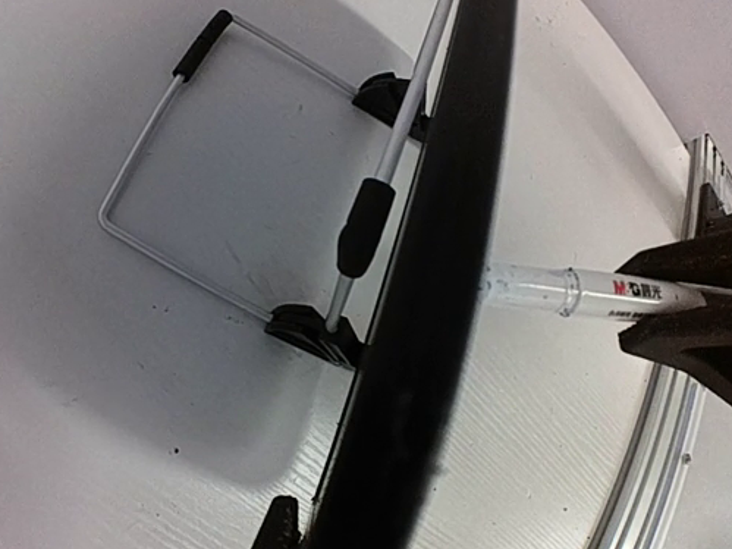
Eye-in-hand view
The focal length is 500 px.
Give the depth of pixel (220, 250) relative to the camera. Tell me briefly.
Seen from the camera, pixel (220, 250) lies at a depth of 24 centimetres.
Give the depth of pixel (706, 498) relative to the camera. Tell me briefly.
Seen from the camera, pixel (706, 498) lies at a depth of 44 centimetres.
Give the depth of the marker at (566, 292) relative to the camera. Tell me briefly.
Seen from the camera, the marker at (566, 292) lies at a depth of 10 centimetres.
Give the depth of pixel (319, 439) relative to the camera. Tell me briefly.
Seen from the camera, pixel (319, 439) lies at a depth of 25 centimetres.
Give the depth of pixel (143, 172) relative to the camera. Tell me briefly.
Seen from the camera, pixel (143, 172) lies at a depth of 23 centimetres.
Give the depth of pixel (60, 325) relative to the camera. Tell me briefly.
Seen from the camera, pixel (60, 325) lies at a depth of 19 centimetres.
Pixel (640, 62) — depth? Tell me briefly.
The depth of pixel (640, 62) is 59 centimetres.
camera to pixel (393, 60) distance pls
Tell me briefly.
The depth of pixel (393, 60) is 34 centimetres.
